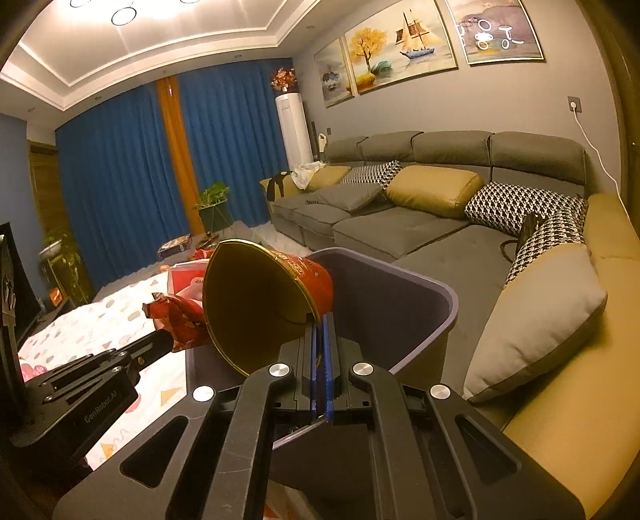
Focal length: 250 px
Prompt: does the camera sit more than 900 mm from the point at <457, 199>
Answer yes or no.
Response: yes

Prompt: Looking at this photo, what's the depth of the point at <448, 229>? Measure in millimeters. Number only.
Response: 1169

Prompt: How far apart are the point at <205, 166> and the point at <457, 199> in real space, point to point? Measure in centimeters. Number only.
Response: 294.0

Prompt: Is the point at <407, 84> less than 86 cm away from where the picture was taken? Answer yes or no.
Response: no

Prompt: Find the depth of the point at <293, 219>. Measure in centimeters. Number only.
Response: 219.9

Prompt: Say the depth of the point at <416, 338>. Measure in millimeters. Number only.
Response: 241

